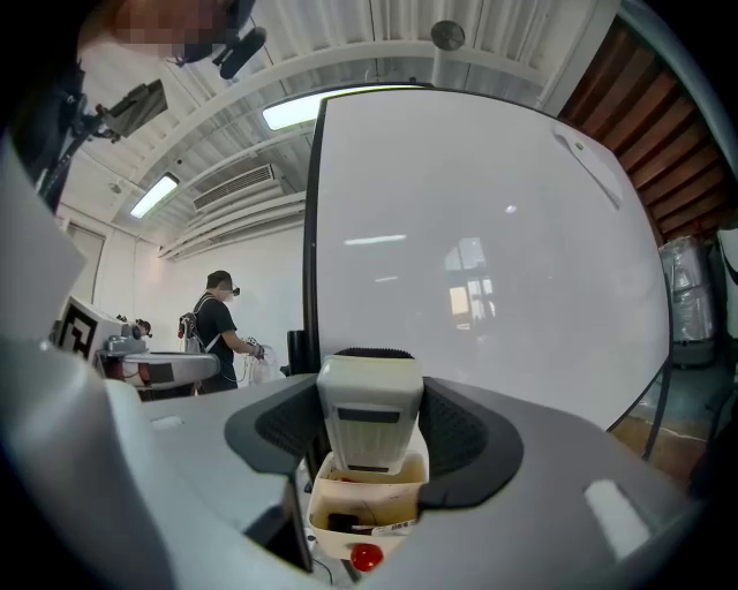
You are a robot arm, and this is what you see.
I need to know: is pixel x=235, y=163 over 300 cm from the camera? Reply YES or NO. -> NO
